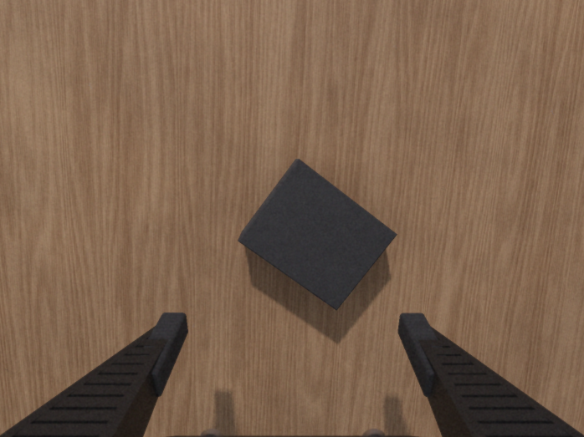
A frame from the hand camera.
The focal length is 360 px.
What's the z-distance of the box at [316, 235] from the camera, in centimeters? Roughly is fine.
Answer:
17 cm.
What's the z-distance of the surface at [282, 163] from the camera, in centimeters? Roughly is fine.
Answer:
19 cm.
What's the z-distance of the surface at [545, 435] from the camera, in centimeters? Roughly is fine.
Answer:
9 cm.
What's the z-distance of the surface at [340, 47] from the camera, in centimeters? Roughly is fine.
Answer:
18 cm.
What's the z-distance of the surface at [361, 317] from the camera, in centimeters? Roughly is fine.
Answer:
20 cm.
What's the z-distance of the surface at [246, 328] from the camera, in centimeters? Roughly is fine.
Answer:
20 cm.
